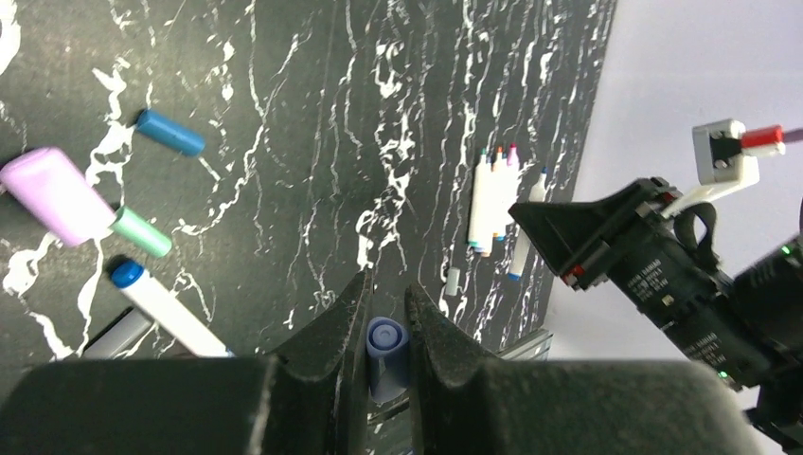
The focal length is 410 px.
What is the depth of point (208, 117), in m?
0.226
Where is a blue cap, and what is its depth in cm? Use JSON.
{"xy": [126, 274], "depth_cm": 20.1}
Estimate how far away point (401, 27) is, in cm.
32.1
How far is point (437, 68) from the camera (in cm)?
36.7
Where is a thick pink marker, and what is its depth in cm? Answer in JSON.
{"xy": [43, 179], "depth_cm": 16.6}
